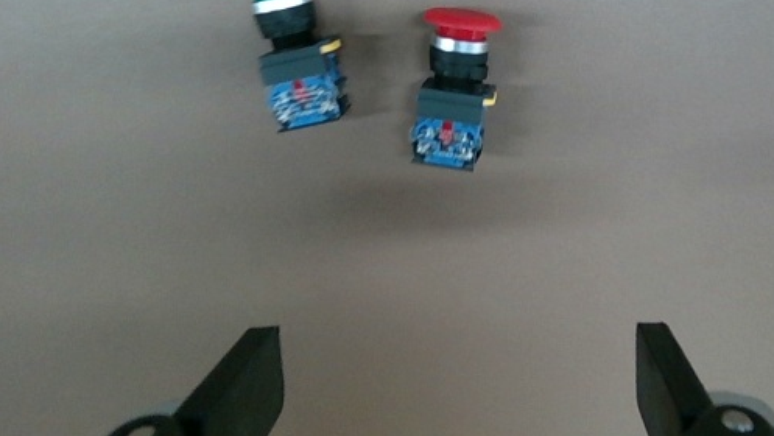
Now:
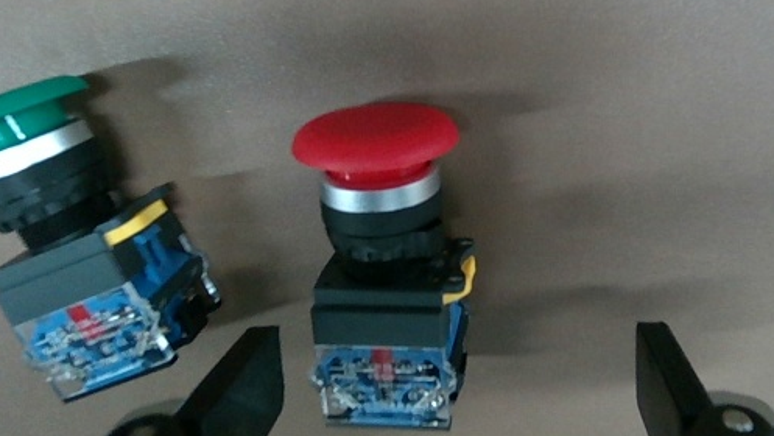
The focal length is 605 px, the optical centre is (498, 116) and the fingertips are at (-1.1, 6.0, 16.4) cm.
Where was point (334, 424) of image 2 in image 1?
[415, 161]
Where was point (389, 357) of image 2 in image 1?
[451, 127]
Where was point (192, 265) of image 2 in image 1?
[343, 79]
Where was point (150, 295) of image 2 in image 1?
[334, 81]
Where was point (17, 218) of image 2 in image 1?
[280, 31]
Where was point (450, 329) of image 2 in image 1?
[483, 120]
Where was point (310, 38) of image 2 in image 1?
out of view
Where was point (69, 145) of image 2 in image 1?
[305, 1]
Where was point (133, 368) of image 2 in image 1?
[317, 118]
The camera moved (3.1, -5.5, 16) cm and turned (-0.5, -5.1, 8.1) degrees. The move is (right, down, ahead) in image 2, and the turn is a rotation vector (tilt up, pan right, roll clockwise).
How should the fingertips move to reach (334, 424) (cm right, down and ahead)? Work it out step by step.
Same point in image 1: (415, 161)
Lens distortion: small
Without the rotation = (415, 161) rotated by (0.5, 5.1, -8.1) degrees = (476, 163)
Shift in y = 163 - 424 = -261 px
Pixels from centre = 163 - 116 = 47 px
Depth = (focal length × move down - pixels from centre × move ahead) / shift = (605 × (-5.5) - 47 × 16) / (-261) = (-3327.5 - 752) / (-261) = -4079.5 / (-261) = 15.6 cm
Right of the camera = (x - centre x) × depth / focal length = (334 - 498) × 15.6 / 605 = -4.2 cm
Down from the camera = (y - centre y) × depth / focal length = (424 - 116) × 15.6 / 605 = 7.9 cm
Offset = (right, down, depth) - fingertips = (-4.2, 7.9, 15.6) - (-1.1, 6.0, 16.4) = (-3.1, 1.9, -0.8) cm
If I closed now, would that point be between the fingertips? no
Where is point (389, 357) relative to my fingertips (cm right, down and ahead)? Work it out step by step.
Same point in image 1: (451, 127)
Lens distortion: small
Without the rotation = (451, 127) rotated by (0.5, 5.1, -8.1) degrees = (506, 124)
Shift in y = 124 - 357 = -233 px
Pixels from centre = 124 - 116 = 8 px
Depth = (focal length × move down - pixels from centre × move ahead) / shift = (605 × (-5.5) - 8 × 16) / (-233) = (-3327.5 - 128) / (-233) = -3455.5 / (-233) = 14.8 cm
Right of the camera = (x - centre x) × depth / focal length = (389 - 498) × 14.8 / 605 = -2.7 cm
Down from the camera = (y - centre y) × depth / focal length = (357 - 116) × 14.8 / 605 = 5.9 cm
Offset = (right, down, depth) - fingertips = (-2.7, 5.9, 14.8) - (-1.1, 6.0, 16.4) = (-1.6, -0.1, -1.6) cm
If I closed now, would that point be between the fingertips? yes
